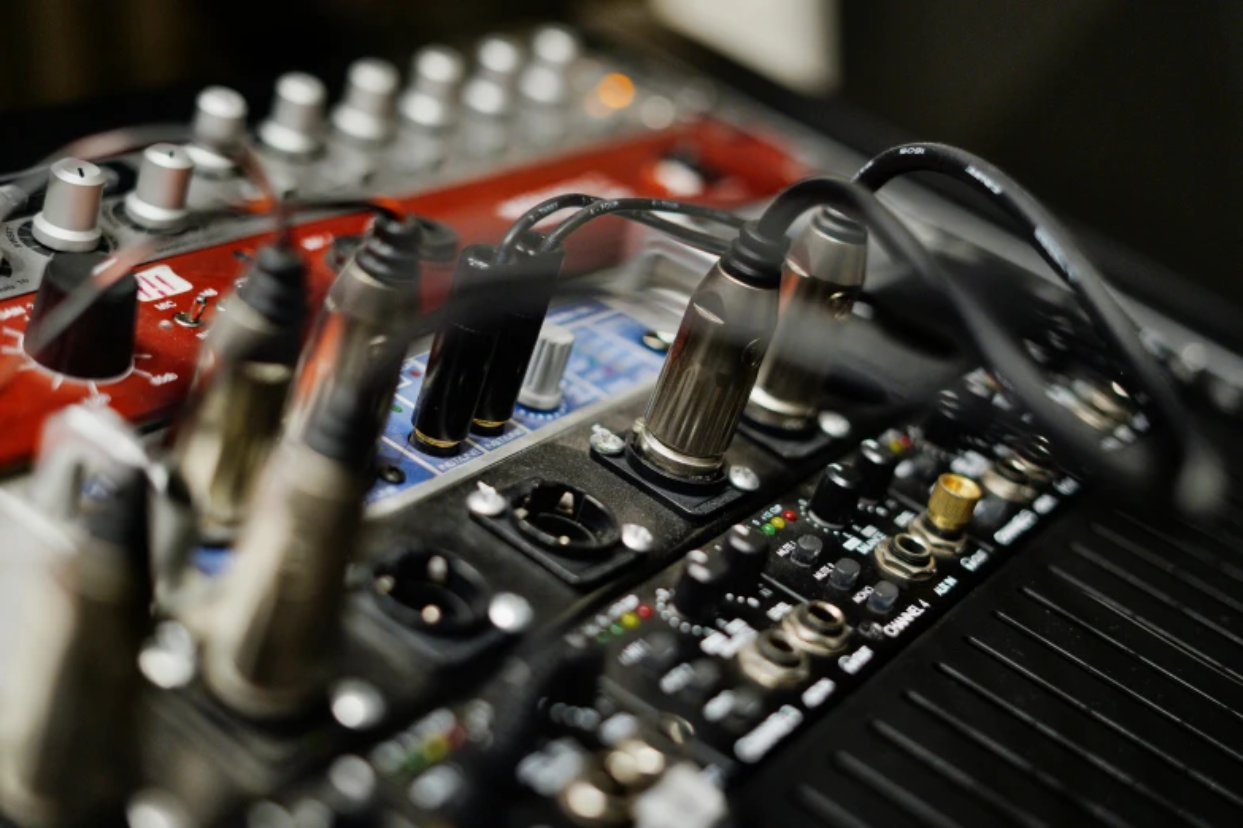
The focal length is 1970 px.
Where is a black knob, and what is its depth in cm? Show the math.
Location: (91, 327)
Edge pixels: (70, 254), (96, 378)
Apparent size = sqrt((96 - 70)^2 + (378 - 254)^2) = 127 px
True size: about 2.9 cm
Depth = focal length * true size / apparent size = 1970 * 2.9 / 127 = 45.0 cm
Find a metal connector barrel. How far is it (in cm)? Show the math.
Location: (240, 391)
Edge pixels: (205, 540), (281, 248)
Apparent size = sqrt((281 - 205)^2 + (540 - 248)^2) = 302 px
True size: about 6.3 cm
Depth = focal length * true size / apparent size = 1970 * 6.3 / 302 = 41.1 cm
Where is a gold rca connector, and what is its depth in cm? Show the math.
Location: (948, 514)
Edge pixels: (932, 552), (962, 476)
Apparent size = sqrt((962 - 932)^2 + (552 - 476)^2) = 82 px
True size: about 2.1 cm
Depth = focal length * true size / apparent size = 1970 * 2.1 / 82 = 50.5 cm
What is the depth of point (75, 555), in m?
0.362
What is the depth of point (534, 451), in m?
0.491
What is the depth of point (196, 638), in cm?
40.1
